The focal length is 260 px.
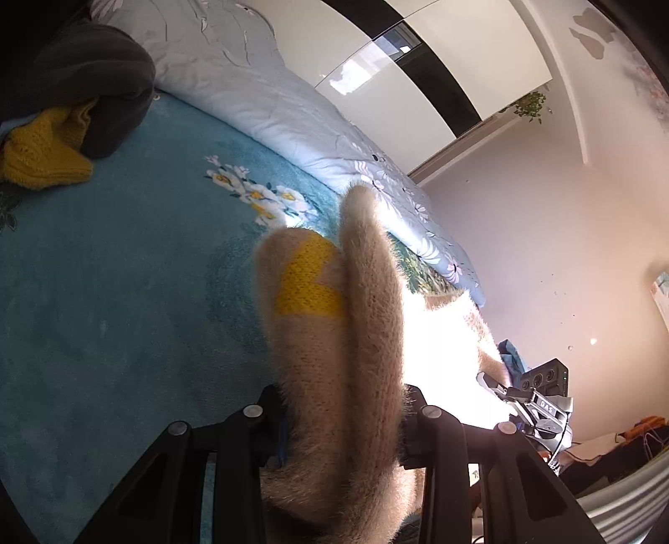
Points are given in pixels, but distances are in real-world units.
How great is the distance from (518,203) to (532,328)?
1.380 metres

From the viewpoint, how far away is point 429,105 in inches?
56.11

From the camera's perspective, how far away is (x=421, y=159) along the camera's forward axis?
181.0 cm

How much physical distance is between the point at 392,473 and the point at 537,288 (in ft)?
8.075

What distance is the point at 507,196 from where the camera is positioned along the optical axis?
2299mm

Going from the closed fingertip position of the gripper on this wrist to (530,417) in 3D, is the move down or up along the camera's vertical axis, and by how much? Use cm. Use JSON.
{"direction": "down", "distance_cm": 10.7}

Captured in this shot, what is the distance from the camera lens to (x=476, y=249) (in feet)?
8.047

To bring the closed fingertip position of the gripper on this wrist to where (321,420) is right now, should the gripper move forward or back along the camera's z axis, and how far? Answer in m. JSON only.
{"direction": "back", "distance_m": 0.046}

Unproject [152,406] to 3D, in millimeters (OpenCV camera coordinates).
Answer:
(-148, 88, 150)

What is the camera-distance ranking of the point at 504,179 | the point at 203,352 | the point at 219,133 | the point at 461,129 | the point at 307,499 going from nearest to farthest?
the point at 307,499, the point at 203,352, the point at 219,133, the point at 461,129, the point at 504,179

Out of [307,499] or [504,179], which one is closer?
[307,499]

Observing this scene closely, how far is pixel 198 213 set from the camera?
0.930 ft

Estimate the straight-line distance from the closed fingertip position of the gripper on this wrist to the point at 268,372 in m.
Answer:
0.148

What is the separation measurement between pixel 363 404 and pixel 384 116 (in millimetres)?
1968

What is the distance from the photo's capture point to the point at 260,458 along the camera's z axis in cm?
6.5

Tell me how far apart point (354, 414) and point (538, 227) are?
2798 mm

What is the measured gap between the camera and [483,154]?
2710 millimetres

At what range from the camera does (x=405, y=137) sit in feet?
5.411

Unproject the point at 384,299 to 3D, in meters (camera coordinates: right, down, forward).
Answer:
(0.016, 0.002, 0.094)

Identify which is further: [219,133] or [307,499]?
[219,133]

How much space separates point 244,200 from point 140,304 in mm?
240

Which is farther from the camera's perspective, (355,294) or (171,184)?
(171,184)

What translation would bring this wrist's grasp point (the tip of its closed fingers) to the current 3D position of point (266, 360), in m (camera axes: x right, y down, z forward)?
(-0.076, 0.033, 0.127)

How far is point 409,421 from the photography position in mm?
81

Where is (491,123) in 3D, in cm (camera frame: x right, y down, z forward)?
(219.9, -247.6, 261.0)

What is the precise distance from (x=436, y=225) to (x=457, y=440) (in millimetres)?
1218

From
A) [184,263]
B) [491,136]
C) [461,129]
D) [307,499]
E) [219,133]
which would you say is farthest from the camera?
[491,136]
